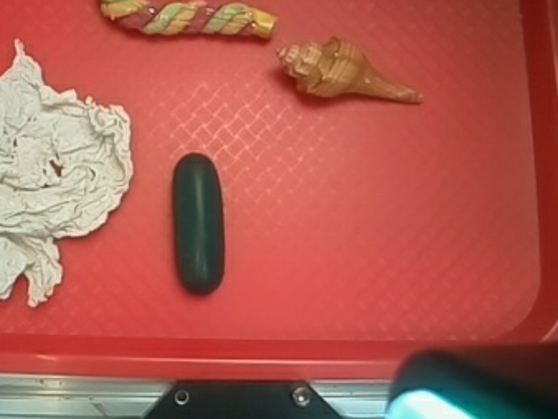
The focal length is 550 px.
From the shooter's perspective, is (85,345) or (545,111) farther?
(545,111)

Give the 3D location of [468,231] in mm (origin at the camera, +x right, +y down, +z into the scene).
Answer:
(100, 12, 303)

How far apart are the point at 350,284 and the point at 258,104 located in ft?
0.347

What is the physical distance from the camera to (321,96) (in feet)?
0.981

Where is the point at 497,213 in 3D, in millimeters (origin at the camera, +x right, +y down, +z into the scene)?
(117, 2, 308)

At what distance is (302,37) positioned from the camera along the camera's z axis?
303 mm

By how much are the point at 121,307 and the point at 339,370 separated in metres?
0.112

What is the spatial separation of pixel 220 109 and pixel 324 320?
0.402 ft

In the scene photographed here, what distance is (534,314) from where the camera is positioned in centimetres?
30.0

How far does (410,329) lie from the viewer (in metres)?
0.291

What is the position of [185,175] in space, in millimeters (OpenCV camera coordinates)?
(-45, -17, 268)

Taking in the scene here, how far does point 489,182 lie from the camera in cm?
31.0

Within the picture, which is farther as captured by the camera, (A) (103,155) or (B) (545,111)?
(B) (545,111)

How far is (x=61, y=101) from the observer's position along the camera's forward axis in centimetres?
27.1

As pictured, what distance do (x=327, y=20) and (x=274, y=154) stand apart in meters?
0.083

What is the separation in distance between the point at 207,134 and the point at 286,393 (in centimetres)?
13.6

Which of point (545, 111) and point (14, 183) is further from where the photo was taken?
point (545, 111)

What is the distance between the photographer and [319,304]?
28.5cm

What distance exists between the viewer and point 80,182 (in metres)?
0.264

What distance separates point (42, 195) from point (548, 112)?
0.895ft

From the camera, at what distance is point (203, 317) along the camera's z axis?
0.898 feet
